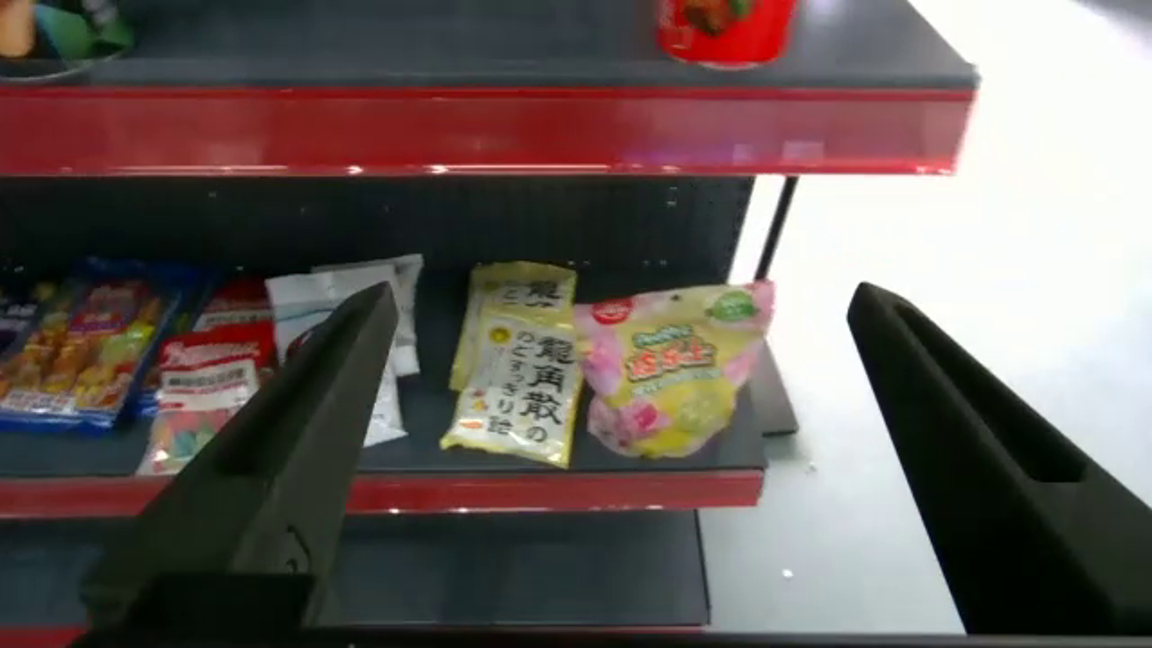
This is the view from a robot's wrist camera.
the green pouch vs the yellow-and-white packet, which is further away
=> the yellow-and-white packet
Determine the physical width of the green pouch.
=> 16 centimeters
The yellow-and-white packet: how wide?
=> 12 centimeters
